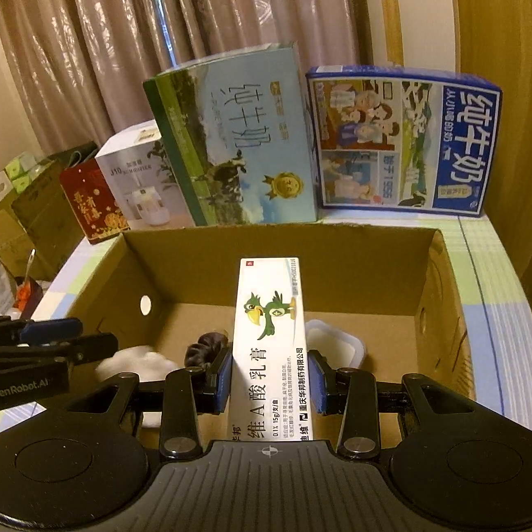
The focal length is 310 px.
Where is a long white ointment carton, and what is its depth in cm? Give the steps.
Pixel: (270, 347)
Edge pixels: (233, 350), (306, 348)
Apparent size = √((306 − 233)² + (350 − 348)²) = 73 px
True size ≈ 3.5 cm
Distance = focal length × true size / apparent size = 310 × 3.5 / 73 = 14.9 cm
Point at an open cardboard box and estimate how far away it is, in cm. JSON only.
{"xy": [440, 286], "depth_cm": 22.0}
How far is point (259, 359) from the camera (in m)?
0.14
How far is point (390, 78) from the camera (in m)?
0.32
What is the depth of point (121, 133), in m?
0.46
